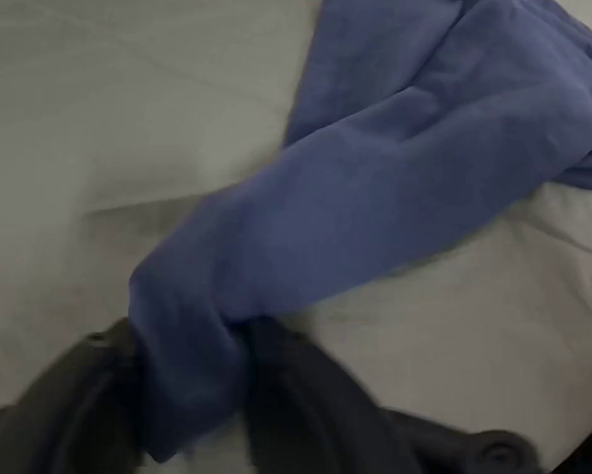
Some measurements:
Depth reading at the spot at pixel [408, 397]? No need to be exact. 5 in
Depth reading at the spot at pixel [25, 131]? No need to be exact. 5 in
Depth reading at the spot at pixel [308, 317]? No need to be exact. 5 in
